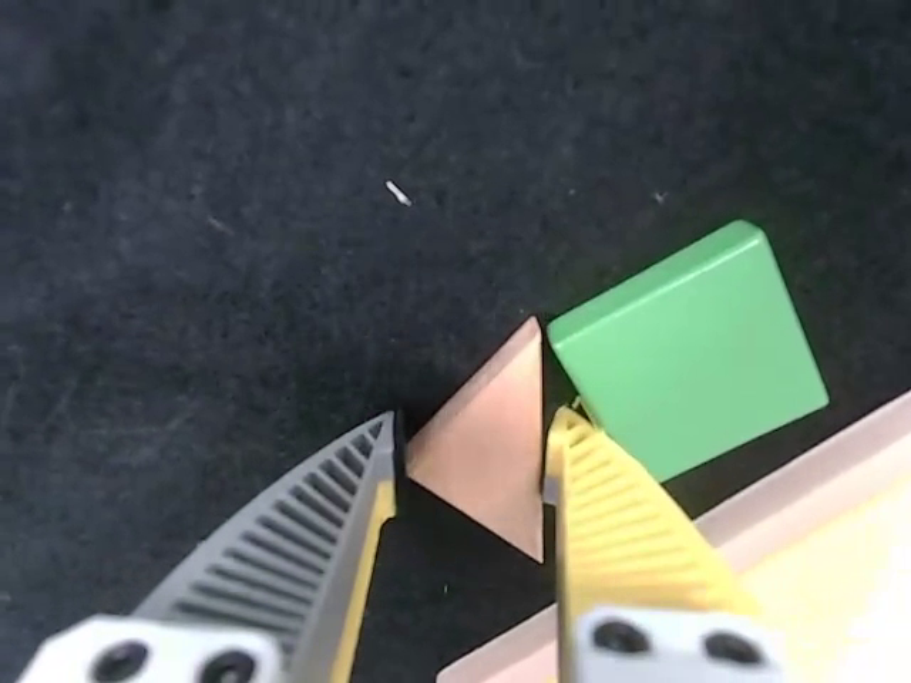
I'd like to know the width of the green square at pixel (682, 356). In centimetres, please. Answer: That'd be about 3.6 cm.
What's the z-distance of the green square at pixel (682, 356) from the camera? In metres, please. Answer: Looks like 0.106 m.
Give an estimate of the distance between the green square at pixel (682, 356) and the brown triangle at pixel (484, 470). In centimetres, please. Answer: Straight line: 3.9 cm.
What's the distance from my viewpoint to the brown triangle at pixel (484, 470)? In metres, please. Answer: It's 0.116 m away.
